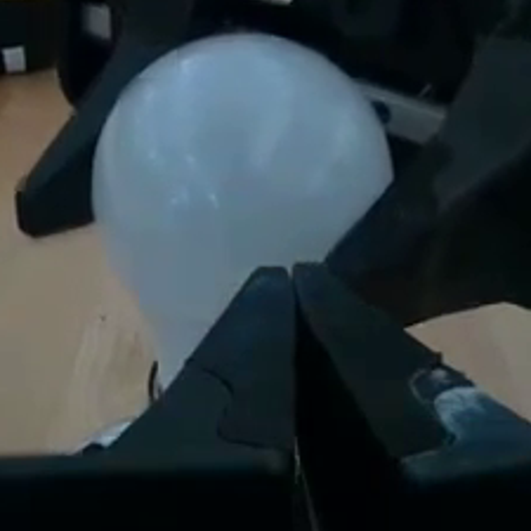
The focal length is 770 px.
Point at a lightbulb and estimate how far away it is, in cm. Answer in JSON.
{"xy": [244, 166], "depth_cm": 13.4}
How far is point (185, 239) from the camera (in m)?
0.136
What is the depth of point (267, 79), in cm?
14.0
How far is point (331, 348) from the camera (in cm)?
7.8
